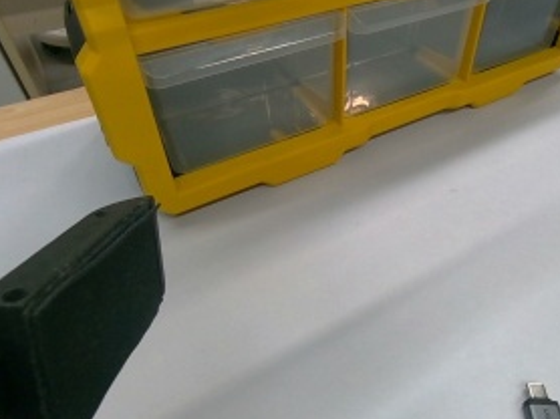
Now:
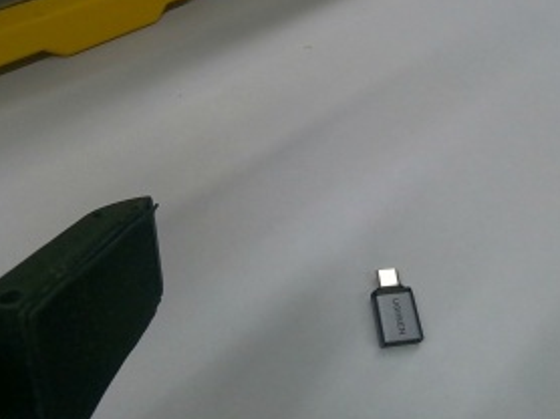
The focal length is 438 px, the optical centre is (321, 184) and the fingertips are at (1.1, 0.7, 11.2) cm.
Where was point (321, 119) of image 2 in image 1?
[469, 251]
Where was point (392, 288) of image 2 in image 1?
[541, 400]
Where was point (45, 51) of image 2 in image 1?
[262, 182]
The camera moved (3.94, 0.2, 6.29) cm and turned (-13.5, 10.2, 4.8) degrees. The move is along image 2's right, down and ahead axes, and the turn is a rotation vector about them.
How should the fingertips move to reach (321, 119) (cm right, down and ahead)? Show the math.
Same point in image 1: (469, 251)
Lens distortion: small
With the camera's turn undone = (469, 251) rotated by (13.5, -10.2, -4.8) degrees = (386, 138)
Disparity in x = 386 - 321 = 65 px
Pixels from centre = 386 - 321 = 65 px
Depth = (focal length × move right - pixels from centre × move ahead) / disparity = (438 × 3.94 - 65 × 6.29) / 65 = (1725.72 - 408.85) / 65 = 1316.87 / 65 = 20.3 cm
Right of the camera = (x - centre x) × depth / focal length = (321 - 321) × 20.3 / 438 = 0.0 cm
Down from the camera = (y - centre y) × depth / focal length = (119 - 184) × 20.3 / 438 = -3.0 cm
Offset = (right, down, depth) - fingertips = (0.0, -3.0, 20.3) - (1.1, 0.7, 11.2) = (-1.1, -3.7, 9.1) cm
If I closed now, would that point be between the fingertips? no
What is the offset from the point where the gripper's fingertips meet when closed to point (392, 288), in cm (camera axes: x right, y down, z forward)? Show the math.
Same point in image 1: (541, 400)
Lens distortion: small
With the camera's turn undone = (541, 400) rotated by (13.5, -10.2, -4.8) degrees = (449, 260)
Disparity in x = 449 - 392 = 57 px
Pixels from centre = 449 - 321 = 128 px
Depth = (focal length × move right - pixels from centre × move ahead) / disparity = (438 × 3.94 - 128 × 6.29) / 57 = (1725.72 - 805.12) / 57 = 920.6 / 57 = 16.2 cm
Right of the camera = (x - centre x) × depth / focal length = (392 - 321) × 16.2 / 438 = 2.6 cm
Down from the camera = (y - centre y) × depth / focal length = (288 - 184) × 16.2 / 438 = 3.8 cm
Offset = (right, down, depth) - fingertips = (2.6, 3.8, 16.2) - (1.1, 0.7, 11.2) = (1.5, 3.1, 5.0) cm
If I closed now, would that point be between the fingertips? no
